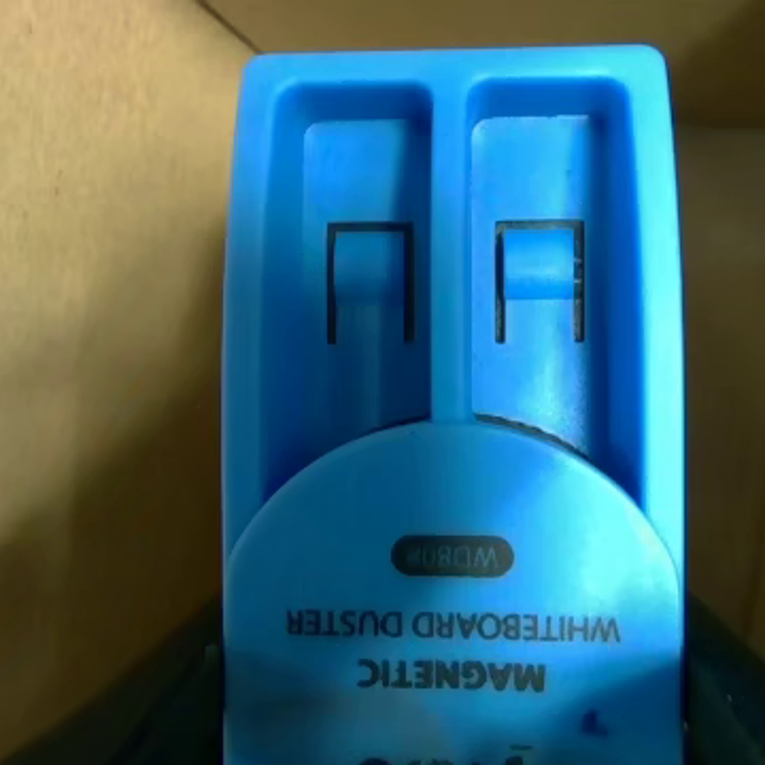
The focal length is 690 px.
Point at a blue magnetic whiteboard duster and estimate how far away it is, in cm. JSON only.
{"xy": [453, 415], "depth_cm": 7.3}
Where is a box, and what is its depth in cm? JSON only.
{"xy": [47, 215], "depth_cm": 12.0}
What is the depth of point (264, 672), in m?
0.07
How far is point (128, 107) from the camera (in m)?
0.13
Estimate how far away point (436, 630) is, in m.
0.07
